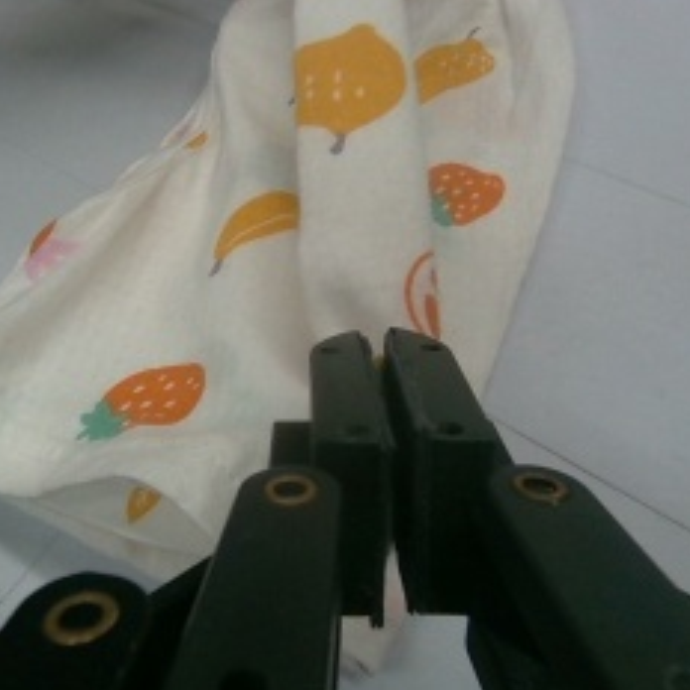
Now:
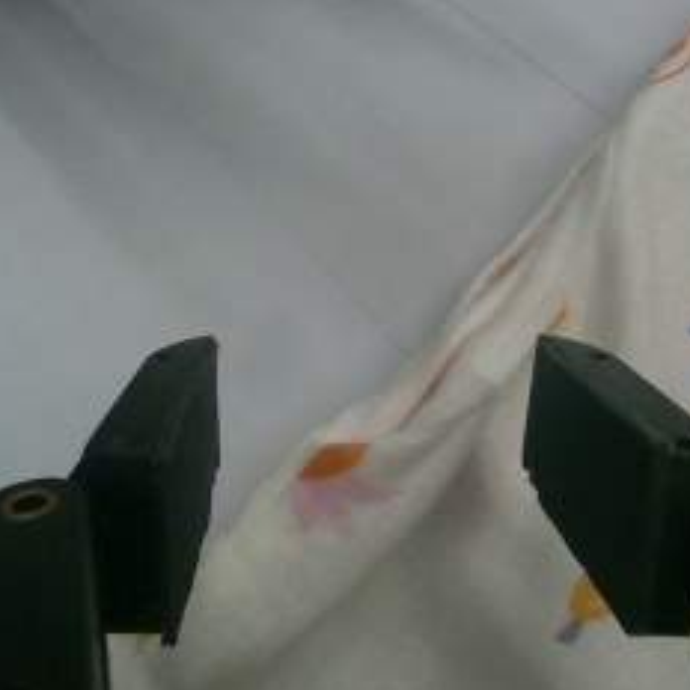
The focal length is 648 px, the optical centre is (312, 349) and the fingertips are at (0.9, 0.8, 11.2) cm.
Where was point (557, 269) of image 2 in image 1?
[199, 125]
